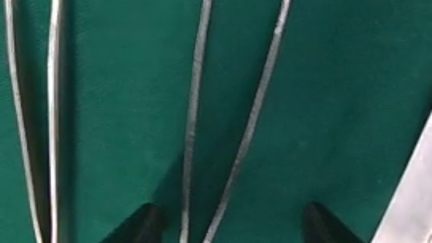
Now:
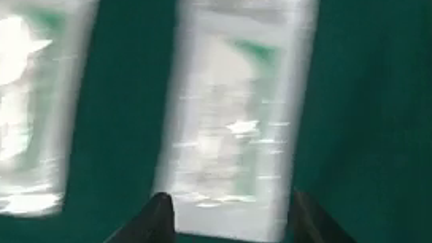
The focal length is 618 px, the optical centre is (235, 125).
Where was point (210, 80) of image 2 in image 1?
out of view
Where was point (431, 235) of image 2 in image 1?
out of view
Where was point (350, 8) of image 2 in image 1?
out of view
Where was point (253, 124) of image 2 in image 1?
out of view
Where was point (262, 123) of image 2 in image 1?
out of view
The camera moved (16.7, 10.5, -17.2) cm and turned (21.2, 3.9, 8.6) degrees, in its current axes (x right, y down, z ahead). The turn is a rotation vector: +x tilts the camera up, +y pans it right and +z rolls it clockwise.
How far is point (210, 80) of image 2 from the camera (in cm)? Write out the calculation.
In image 1: out of view, so can't triangulate
Depth: about 30.7 cm
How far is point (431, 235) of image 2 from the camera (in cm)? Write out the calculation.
In image 1: out of view, so can't triangulate
Depth: about 31.3 cm
